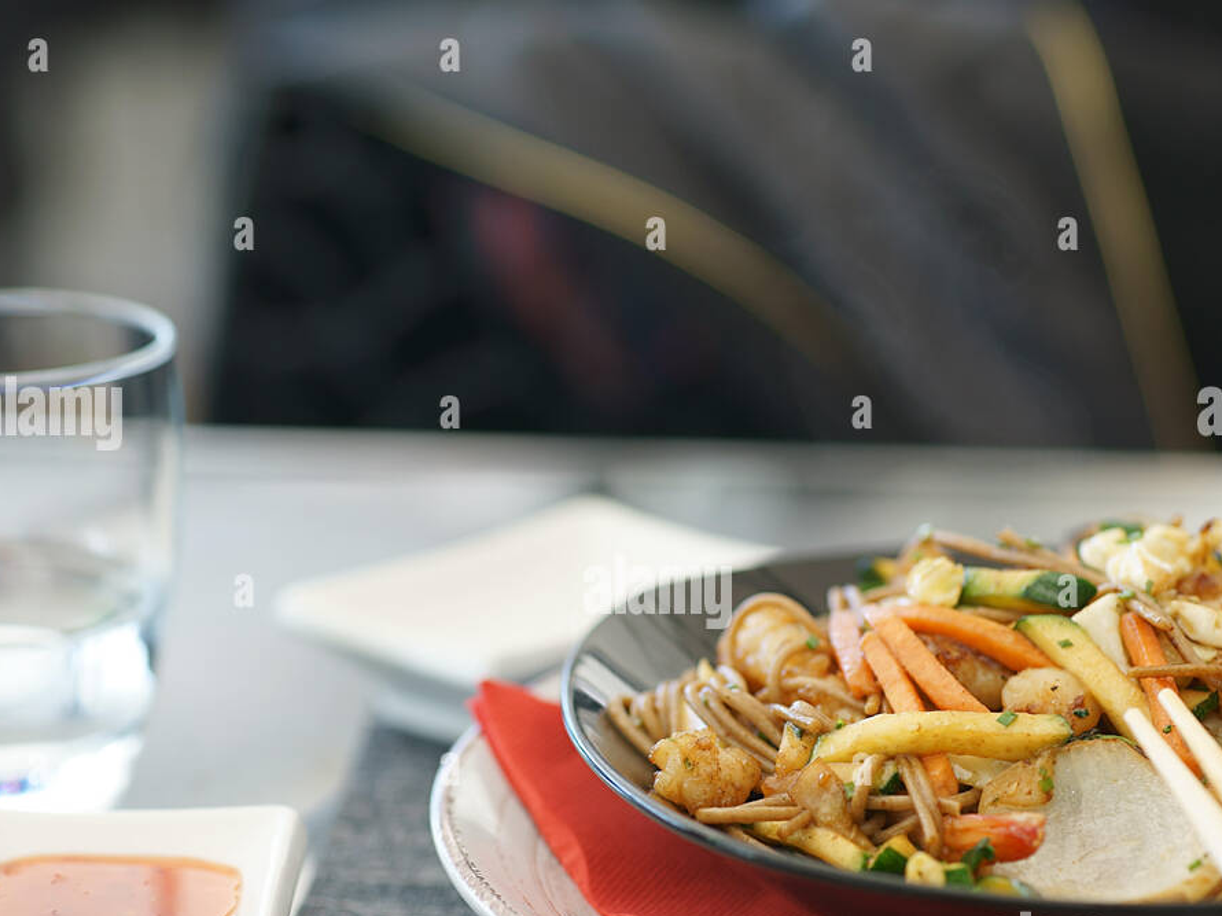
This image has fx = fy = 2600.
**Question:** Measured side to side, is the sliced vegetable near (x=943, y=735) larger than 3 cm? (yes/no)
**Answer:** No

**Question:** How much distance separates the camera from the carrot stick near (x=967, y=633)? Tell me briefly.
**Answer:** I'd estimate 48.2 cm.

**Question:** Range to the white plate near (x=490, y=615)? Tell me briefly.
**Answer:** Estimated at 62.0 cm.

